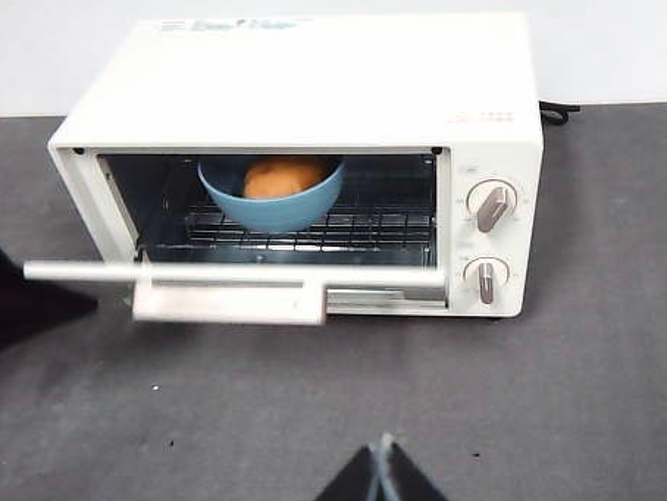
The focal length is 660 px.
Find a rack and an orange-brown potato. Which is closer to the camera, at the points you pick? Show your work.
Rack: at (345, 225), depth ≈ 59.7 cm
Orange-brown potato: at (282, 175), depth ≈ 52.1 cm
Comparison: 52.1 < 59.7
Closer to the camera: orange-brown potato
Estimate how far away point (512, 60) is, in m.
0.531
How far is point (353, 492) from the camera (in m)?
0.106
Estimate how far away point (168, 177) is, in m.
0.584
